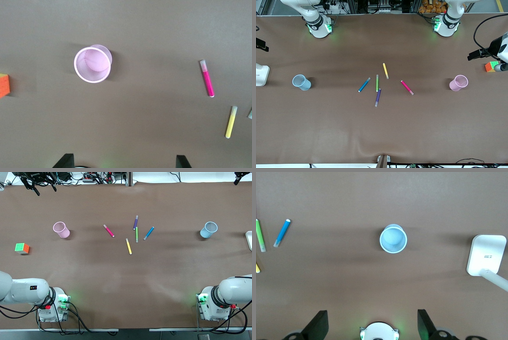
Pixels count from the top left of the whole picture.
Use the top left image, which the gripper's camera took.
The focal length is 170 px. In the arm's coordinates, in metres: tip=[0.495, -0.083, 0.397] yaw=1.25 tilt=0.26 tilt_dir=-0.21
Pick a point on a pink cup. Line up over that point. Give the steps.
Pink cup: pixel (92, 64)
Spot straight below the gripper: (128, 76)
Error right in the picture ≈ -0.105 m
Error up in the picture ≈ 0.044 m
Picture right, in the arm's axes = (cos(yaw), sin(yaw)) = (cos(1.25), sin(1.25)) = (0.315, 0.949)
Picture up, in the arm's axes = (-sin(yaw), cos(yaw)) = (-0.949, 0.315)
Move = error right × picture right + error up × picture up = -0.105 × (0.315, 0.949) + 0.044 × (-0.949, 0.315) = (-0.075, -0.086) m
Goal = tip + move = (0.495, -0.083) + (-0.075, -0.086) = (0.420, -0.169) m
Distance to move = √((-0.075)² + (-0.086)²) = 0.114 m
Lined up already (within 0.02 m)? 0.114 ≥ 0.02, so no
